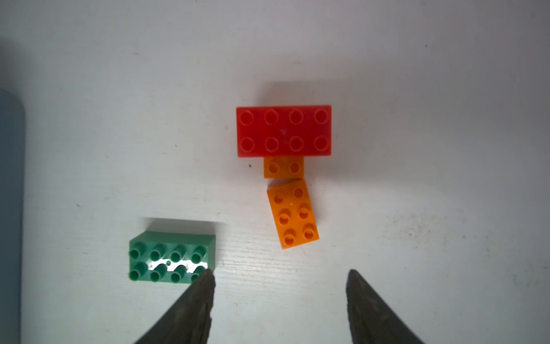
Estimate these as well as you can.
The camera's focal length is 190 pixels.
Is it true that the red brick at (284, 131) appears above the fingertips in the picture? Yes.
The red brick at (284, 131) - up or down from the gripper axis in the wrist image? Up.
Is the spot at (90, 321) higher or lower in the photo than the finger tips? Lower.
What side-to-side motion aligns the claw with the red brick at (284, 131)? Right by 0.5 cm.
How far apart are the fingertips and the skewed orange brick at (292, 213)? 6.3 cm.
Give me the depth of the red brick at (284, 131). 13.1 cm.
